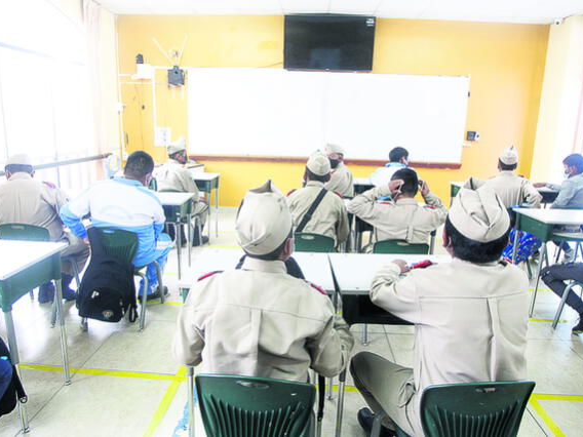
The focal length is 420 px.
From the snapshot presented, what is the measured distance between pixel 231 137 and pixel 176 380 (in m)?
5.04

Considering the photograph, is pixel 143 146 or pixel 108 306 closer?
pixel 108 306

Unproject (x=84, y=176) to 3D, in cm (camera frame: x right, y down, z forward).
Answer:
(-308, -62, 618)

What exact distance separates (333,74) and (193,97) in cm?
230

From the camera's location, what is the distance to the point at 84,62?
594 centimetres

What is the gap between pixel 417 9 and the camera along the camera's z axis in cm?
608

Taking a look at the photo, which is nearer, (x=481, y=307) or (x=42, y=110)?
(x=481, y=307)

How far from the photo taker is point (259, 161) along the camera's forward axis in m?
7.03

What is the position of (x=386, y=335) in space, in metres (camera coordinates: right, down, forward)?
(0.70, 0.87, 3.07)

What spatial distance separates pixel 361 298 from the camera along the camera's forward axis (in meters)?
2.01

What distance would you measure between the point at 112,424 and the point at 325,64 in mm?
5884

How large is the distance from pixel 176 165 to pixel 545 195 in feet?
15.1

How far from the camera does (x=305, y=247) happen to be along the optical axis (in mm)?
2924

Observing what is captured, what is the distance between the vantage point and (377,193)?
329 centimetres

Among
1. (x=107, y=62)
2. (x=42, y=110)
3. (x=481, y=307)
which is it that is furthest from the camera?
(x=107, y=62)

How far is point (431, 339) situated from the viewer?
138 centimetres

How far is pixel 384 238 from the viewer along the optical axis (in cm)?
312

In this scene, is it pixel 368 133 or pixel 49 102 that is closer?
pixel 49 102

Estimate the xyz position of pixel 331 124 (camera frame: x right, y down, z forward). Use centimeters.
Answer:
(65, -155, 686)

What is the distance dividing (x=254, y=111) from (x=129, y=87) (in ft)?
6.96

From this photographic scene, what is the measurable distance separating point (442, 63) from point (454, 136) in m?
1.19

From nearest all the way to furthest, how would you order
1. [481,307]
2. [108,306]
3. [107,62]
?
[481,307]
[108,306]
[107,62]

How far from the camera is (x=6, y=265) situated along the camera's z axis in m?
1.92
